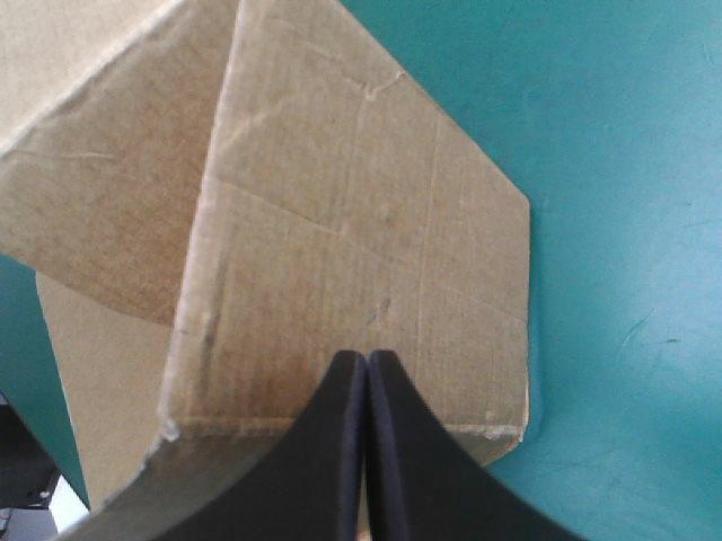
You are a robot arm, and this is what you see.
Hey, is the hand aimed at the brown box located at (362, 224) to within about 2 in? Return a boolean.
True
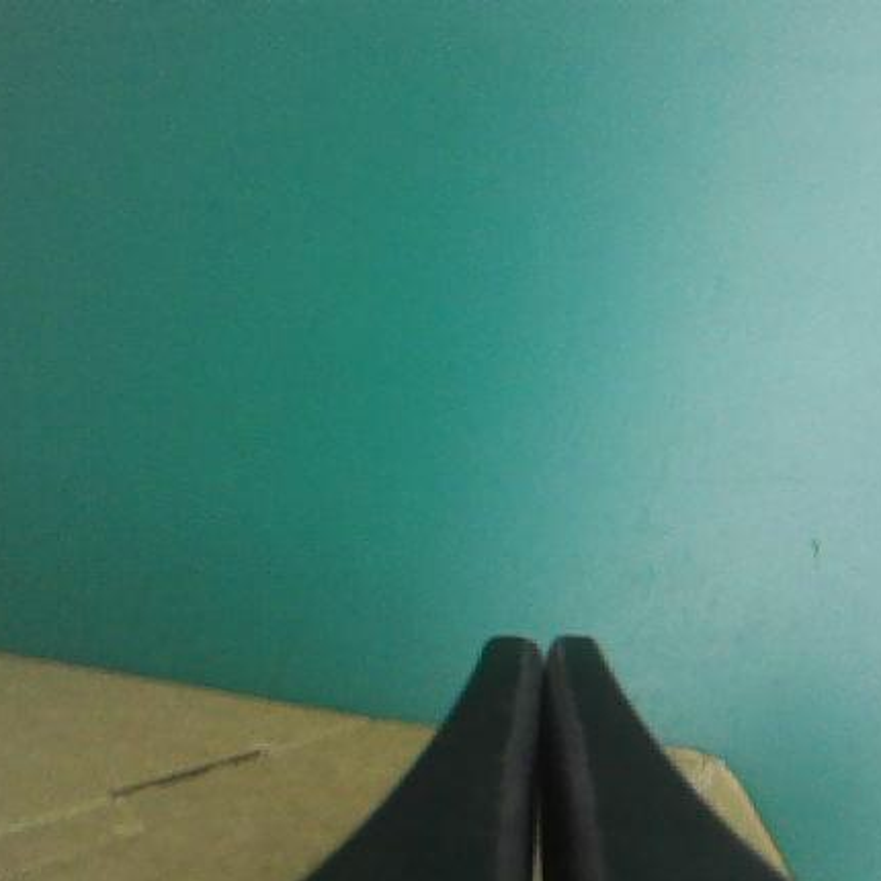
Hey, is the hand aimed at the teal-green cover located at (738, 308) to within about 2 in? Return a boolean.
False
